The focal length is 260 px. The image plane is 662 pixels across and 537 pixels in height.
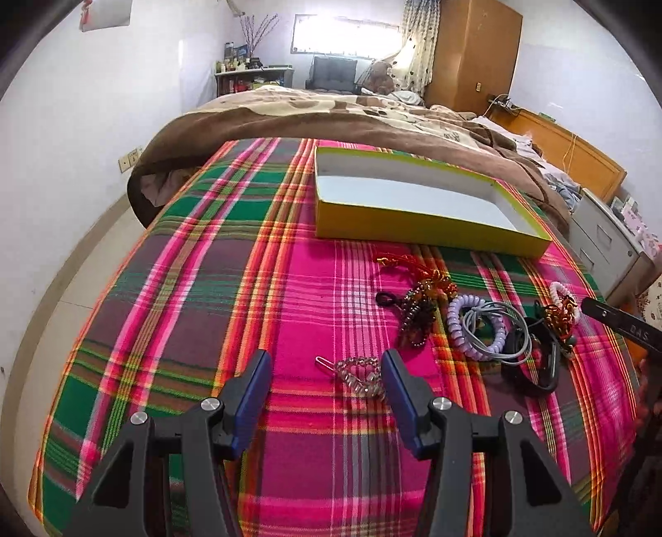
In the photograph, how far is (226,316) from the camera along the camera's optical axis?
14.7cm

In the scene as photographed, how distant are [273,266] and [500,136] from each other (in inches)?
62.38

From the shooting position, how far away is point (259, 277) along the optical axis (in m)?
0.170

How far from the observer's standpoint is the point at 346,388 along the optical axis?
0.415ft

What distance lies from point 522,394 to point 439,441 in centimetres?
11.9

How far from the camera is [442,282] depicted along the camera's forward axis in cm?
17.6

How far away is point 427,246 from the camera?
0.706 ft

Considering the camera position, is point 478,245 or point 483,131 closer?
point 478,245

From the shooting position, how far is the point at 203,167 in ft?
0.973

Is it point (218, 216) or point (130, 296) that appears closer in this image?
point (130, 296)

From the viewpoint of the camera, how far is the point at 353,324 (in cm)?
15.4

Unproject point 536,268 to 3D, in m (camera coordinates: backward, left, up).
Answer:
(-0.222, -0.242, 0.023)

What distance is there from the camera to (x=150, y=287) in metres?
0.152

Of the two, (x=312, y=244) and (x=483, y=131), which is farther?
(x=483, y=131)

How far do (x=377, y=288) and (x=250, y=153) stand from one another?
28.4 cm

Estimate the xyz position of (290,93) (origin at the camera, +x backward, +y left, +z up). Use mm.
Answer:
(-1051, 199, 1042)

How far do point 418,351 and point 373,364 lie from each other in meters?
0.031
